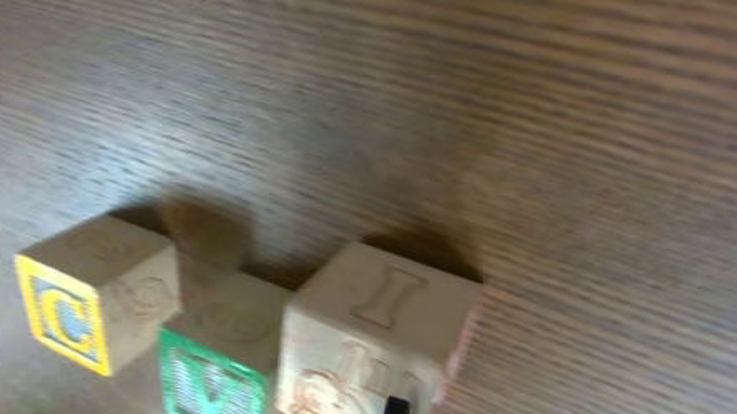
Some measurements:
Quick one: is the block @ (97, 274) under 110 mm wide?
Yes.
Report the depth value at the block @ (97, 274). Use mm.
I'd estimate 137 mm.
